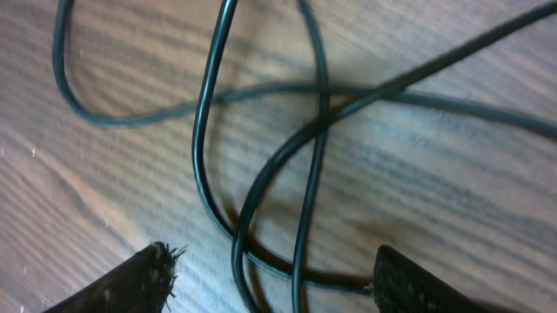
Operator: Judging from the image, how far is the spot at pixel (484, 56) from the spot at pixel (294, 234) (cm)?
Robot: Approx. 10.6 cm.
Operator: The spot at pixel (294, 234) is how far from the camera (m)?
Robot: Approx. 0.127 m.
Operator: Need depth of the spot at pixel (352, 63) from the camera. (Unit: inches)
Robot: Approx. 4.7 in.
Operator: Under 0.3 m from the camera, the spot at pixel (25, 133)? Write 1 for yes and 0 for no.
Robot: 1
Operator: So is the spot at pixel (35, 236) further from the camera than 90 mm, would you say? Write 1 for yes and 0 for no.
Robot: 1
